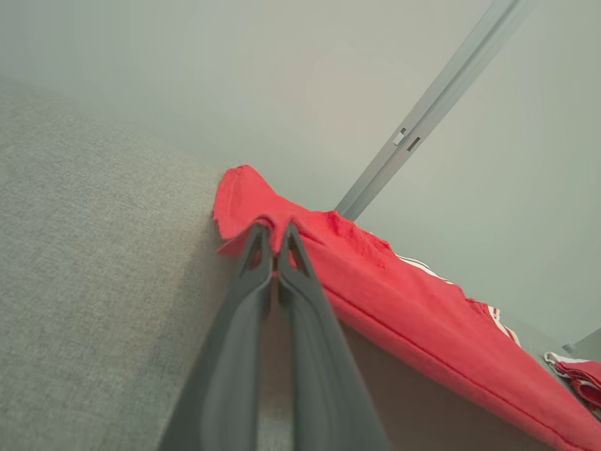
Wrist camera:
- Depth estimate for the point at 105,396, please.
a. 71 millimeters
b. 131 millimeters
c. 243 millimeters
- b.
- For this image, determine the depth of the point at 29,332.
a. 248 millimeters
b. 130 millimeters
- b.
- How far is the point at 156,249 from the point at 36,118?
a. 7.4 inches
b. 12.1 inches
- a.
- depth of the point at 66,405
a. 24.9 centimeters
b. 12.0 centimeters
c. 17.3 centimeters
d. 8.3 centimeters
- b.
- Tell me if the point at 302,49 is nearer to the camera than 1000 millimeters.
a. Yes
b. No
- a.
